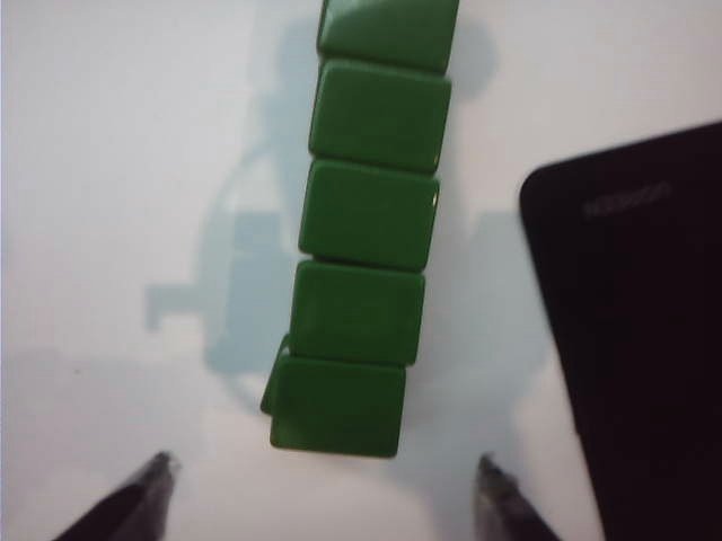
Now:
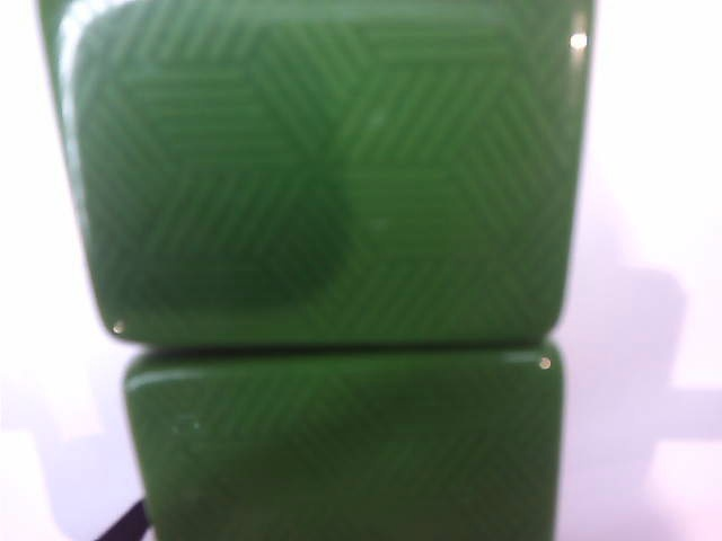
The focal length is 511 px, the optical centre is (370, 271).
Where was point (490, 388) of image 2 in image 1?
[402, 282]
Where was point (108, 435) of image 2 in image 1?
[226, 331]
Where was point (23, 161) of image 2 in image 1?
[232, 201]
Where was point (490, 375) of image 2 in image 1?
[402, 278]
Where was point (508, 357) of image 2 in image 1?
[408, 273]
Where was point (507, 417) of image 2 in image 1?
[405, 293]
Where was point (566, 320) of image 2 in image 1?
[443, 310]
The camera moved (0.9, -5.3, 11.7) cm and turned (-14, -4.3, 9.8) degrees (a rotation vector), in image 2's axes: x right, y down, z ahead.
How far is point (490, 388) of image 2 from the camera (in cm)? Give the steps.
In image 1: (402, 282)
Lens distortion: small
With the camera's turn undone = (402, 282) rotated by (14, 4.3, -9.8) degrees = (433, 146)
Disparity in y = 146 - 388 = -242 px
Pixels from centre = 146 - 271 = -125 px
Depth = (focal length * move down - pixels from centre * move ahead) / disparity = (511 * (-5.3) - (-125) * 11.7) / (-242) = (-2708.3 - (-1462.5)) / (-242) = -1245.8 / (-242) = 5.1 cm
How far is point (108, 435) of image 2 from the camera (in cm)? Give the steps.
In image 1: (226, 331)
Lens distortion: small
With the camera's turn undone = (226, 331) rotated by (14, 4.3, -9.8) degrees = (269, 226)
Disparity in y = 226 - 435 = -209 px
Pixels from centre = 226 - 271 = -45 px
Depth = (focal length * move down - pixels from centre * move ahead) / disparity = (511 * (-5.3) - (-45) * 11.7) / (-209) = (-2708.3 - (-526.5)) / (-209) = -2181.8 / (-209) = 10.4 cm
